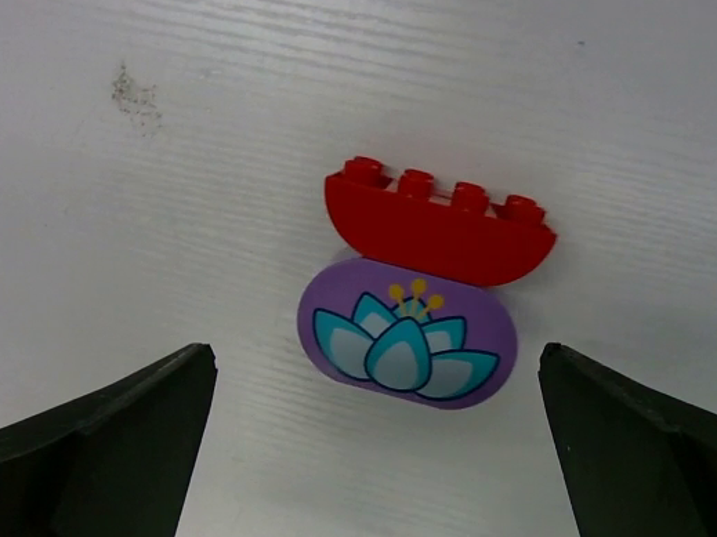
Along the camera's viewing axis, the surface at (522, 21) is 15.8 cm out.
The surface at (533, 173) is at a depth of 16.7 cm.
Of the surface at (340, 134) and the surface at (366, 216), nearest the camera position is the surface at (366, 216).
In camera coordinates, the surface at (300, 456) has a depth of 19.9 cm.
